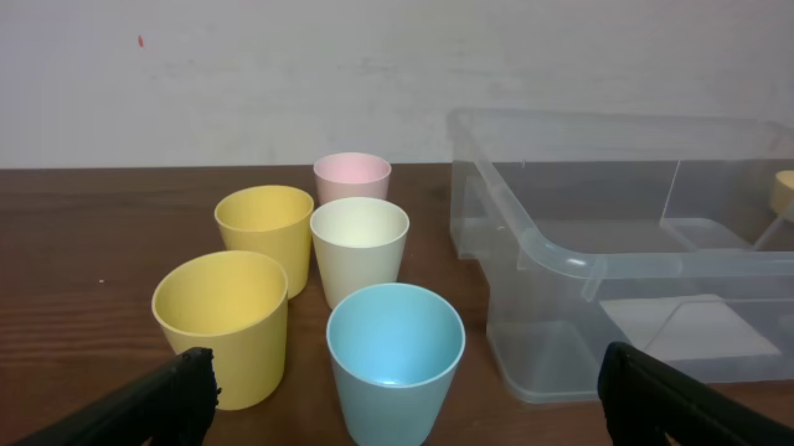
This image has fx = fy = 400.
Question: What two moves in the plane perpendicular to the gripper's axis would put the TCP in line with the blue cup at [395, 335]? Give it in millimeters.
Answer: Shift 2 millimeters to the left and 113 millimeters down.

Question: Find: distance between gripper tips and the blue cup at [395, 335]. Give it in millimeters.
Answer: 179 millimeters from the fingertips.

